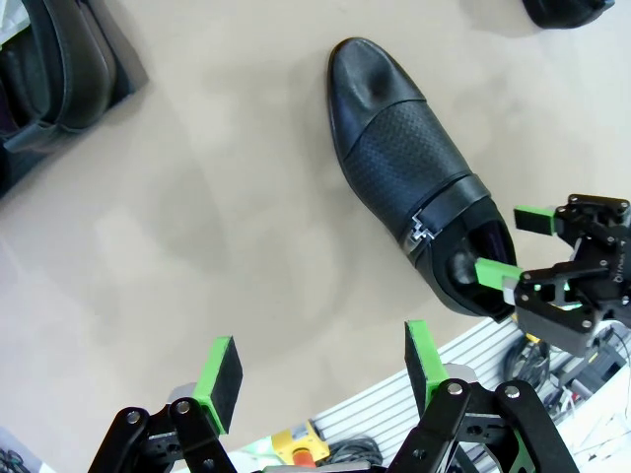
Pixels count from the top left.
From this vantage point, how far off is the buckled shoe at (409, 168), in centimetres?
That's 26.6 centimetres.
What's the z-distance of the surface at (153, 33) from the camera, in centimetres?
24.4 centimetres.
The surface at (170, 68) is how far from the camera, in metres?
About 0.257 metres.
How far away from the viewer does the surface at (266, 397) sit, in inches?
That's 15.0 inches.
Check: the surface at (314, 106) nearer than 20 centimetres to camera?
no
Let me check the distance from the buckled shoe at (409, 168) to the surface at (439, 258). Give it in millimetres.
I'd say 74 millimetres.
